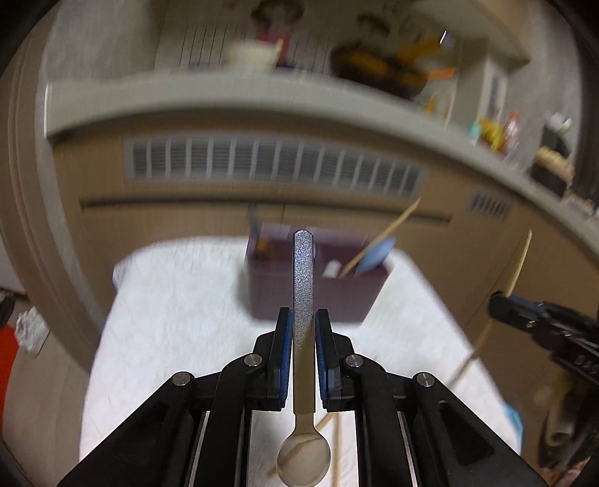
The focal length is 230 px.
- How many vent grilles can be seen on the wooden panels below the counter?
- There are two vent grilles.
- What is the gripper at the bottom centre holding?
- A spoon with a speckled grey handle
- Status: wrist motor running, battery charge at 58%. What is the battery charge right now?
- The battery charge is 58%.
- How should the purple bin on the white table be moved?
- Grip it firmly by its sides and keep it upright so the things inside don't fall out.
- How much distance separates the camera from the point at (144,92) (cm)?
- 24.0 centimetres, roughly.
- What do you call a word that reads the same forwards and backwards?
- A palindrome
- 24 centimetres: is the spot at pixel (303,285) farther than that from the camera?
- No
